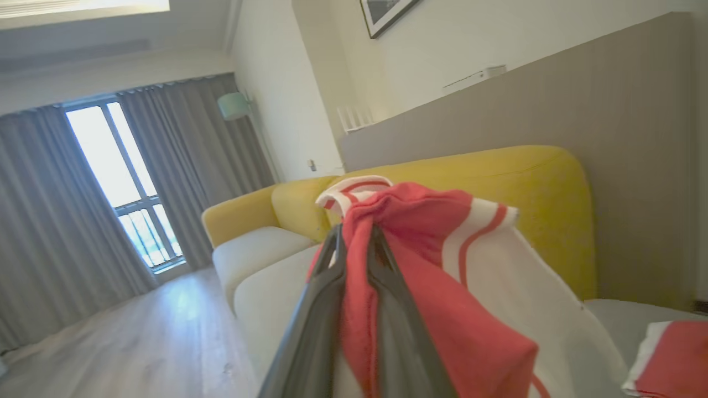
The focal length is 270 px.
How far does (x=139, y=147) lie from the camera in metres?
2.829

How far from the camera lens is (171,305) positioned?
225.4cm

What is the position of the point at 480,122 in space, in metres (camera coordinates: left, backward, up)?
(-0.436, -0.926, 0.306)

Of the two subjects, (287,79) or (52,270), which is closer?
(287,79)

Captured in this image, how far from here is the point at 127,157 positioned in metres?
2.880

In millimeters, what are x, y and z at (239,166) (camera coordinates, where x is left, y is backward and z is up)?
(1412, -3314, 545)

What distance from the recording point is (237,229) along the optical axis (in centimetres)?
250.2

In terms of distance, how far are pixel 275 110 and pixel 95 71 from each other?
1.907 metres

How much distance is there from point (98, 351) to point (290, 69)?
2441 millimetres

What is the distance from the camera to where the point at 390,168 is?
1.132 metres

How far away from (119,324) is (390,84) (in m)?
2.851

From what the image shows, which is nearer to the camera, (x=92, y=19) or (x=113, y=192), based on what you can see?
(x=92, y=19)

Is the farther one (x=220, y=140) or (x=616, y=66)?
(x=220, y=140)

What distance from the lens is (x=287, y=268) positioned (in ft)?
4.126

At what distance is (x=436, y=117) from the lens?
42.57 inches

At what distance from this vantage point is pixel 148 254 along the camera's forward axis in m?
2.905

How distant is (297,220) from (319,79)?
991mm
